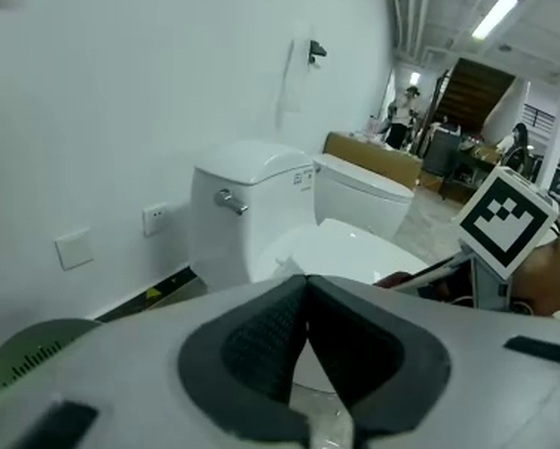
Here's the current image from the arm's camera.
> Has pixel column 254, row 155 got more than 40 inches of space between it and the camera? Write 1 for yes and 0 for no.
0
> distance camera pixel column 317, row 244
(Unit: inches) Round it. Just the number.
23
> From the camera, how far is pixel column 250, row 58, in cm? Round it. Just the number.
66
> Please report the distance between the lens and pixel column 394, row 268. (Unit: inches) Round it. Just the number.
22
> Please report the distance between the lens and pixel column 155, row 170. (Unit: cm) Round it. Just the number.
59
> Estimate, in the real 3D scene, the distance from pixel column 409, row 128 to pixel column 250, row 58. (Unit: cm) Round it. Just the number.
410
